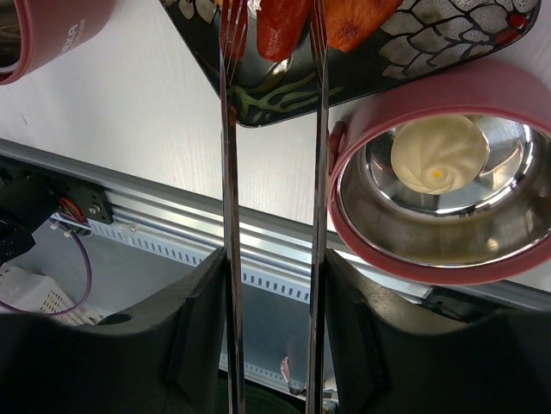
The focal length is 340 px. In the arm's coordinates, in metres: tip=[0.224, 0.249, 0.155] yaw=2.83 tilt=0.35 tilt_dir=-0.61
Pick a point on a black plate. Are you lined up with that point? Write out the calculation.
Black plate: pixel (429, 36)
Going straight down, the gripper lands at: (340, 108)
Gap right in the picture ≈ 0.046 m
Gap up in the picture ≈ 0.057 m
Picture right, in the arm's axes = (cos(yaw), sin(yaw)) = (cos(2.83), sin(2.83)) = (-0.952, 0.307)
Picture up, in the arm's axes = (-sin(yaw), cos(yaw)) = (-0.307, -0.952)
Move = gap right × picture right + gap up × picture up = 0.046 × (-0.952, 0.307) + 0.057 × (-0.307, -0.952) = (-0.061, -0.040) m
Goal = tip + move = (0.224, 0.249) + (-0.061, -0.040) = (0.163, 0.209) m
Length of the move = √((-0.061)² + (-0.040)²) = 0.073 m
Lined up (within 0.02 m)? 0.073 ≥ 0.02, so no
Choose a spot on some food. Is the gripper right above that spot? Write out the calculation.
Food: pixel (280, 17)
Going straight down, the gripper lands at: (340, 108)
Gap right in the picture ≈ -0.036 m
Gap up in the picture ≈ 0.064 m
Picture right, in the arm's axes = (cos(yaw), sin(yaw)) = (cos(2.83), sin(2.83)) = (-0.952, 0.307)
Picture up, in the arm's axes = (-sin(yaw), cos(yaw)) = (-0.307, -0.952)
Move = gap right × picture right + gap up × picture up = -0.036 × (-0.952, 0.307) + 0.064 × (-0.307, -0.952) = (0.015, -0.072) m
Goal = tip + move = (0.224, 0.249) + (0.015, -0.072) = (0.239, 0.177) m
Length of the move = √(0.015² + (-0.072)²) = 0.074 m
Lined up (within 0.02 m)? 0.074 ≥ 0.02, so no
